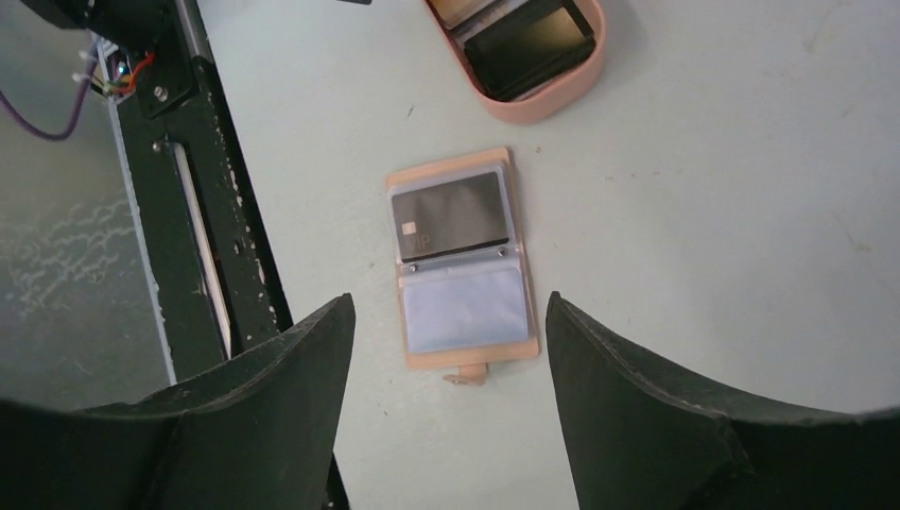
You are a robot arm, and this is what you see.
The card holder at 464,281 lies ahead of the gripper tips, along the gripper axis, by 11.9 cm.
